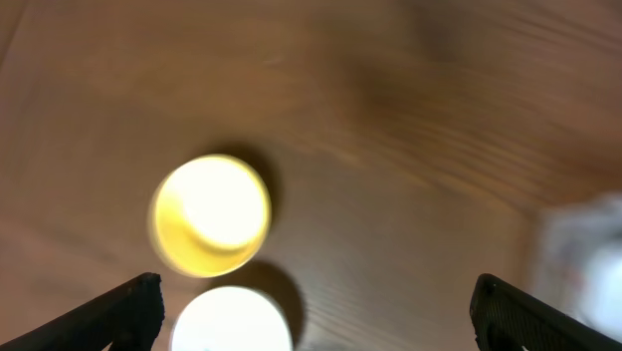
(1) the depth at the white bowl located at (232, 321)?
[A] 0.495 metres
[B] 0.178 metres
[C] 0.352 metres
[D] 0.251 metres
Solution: [C]
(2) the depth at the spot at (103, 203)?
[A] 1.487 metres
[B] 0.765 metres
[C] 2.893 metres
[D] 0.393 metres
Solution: [D]
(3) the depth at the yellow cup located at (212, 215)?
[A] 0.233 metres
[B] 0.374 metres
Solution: [B]
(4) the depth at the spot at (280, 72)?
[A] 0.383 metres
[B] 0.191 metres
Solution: [A]
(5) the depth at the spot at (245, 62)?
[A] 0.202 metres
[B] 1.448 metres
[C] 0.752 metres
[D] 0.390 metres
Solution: [D]
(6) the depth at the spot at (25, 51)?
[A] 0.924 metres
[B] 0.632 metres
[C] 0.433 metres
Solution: [C]
